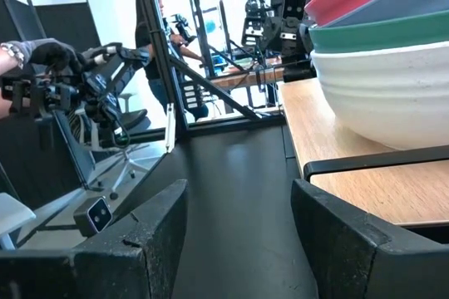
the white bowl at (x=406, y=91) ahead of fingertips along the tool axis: 2.5in
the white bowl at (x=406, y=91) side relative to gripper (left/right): right
